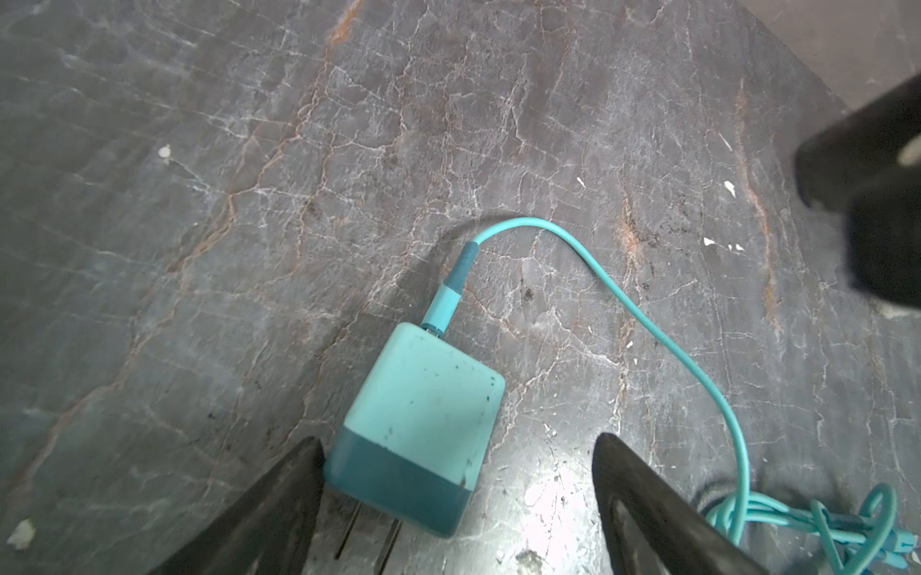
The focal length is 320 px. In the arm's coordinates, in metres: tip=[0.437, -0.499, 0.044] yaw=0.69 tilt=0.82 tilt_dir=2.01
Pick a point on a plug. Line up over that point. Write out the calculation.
Plug: at (423, 423)
Where the gripper would land: (458, 457)
Offset right in the image ≈ -0.012 m
Offset up in the image ≈ 0.010 m
Image right, in the arm's axes = (cos(yaw), sin(yaw)) = (cos(0.69), sin(0.69)) = (0.771, 0.637)
Image up, in the arm's axes = (-sin(yaw), cos(yaw)) = (-0.637, 0.771)
Move = offset right × image right + offset up × image up = -0.012 × (0.771, 0.637) + 0.010 × (-0.637, 0.771) = (-0.016, 0.000) m
Goal = tip + move = (0.437, -0.499) + (-0.016, 0.000) = (0.421, -0.499) m
Distance to move = √((-0.016)² + 0.000²) = 0.016 m
Lined up before moving (within 0.02 m)? 0.016 < 0.02, so yes
